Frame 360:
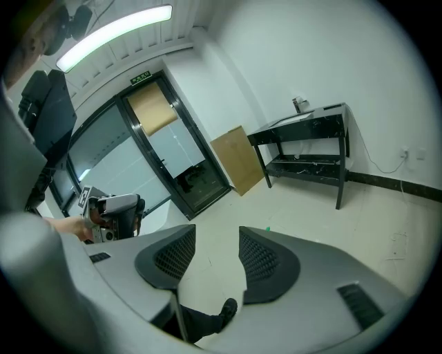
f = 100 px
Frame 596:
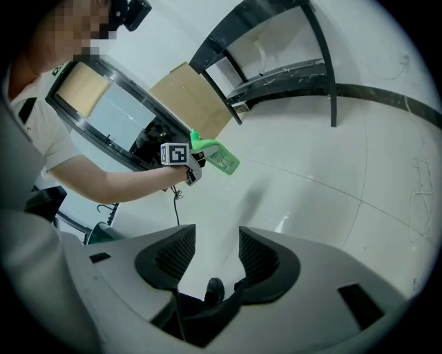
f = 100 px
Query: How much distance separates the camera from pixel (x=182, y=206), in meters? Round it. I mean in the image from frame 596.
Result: 1.1
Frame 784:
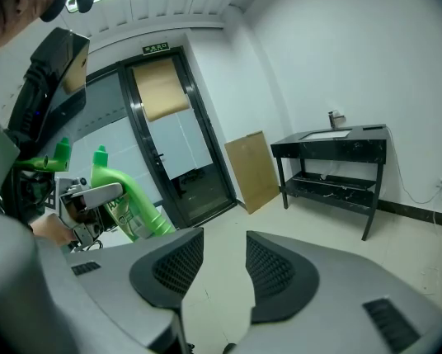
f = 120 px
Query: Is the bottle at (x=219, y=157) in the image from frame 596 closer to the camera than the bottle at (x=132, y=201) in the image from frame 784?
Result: Nope.
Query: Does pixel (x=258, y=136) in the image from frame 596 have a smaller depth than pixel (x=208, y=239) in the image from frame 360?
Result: Yep.
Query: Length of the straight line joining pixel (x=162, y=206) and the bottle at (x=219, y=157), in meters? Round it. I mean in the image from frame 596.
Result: 1.1
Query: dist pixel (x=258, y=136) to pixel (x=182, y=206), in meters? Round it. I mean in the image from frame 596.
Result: 1.0
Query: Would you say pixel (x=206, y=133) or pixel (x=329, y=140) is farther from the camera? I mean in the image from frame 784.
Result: pixel (x=206, y=133)
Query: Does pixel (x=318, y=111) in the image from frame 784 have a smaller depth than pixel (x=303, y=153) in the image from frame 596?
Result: Nope.
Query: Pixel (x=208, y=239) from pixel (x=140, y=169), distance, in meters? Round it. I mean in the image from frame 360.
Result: 1.5
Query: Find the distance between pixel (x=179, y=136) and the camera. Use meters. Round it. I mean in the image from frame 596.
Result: 1.5
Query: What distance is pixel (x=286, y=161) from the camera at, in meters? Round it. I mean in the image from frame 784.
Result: 1.5
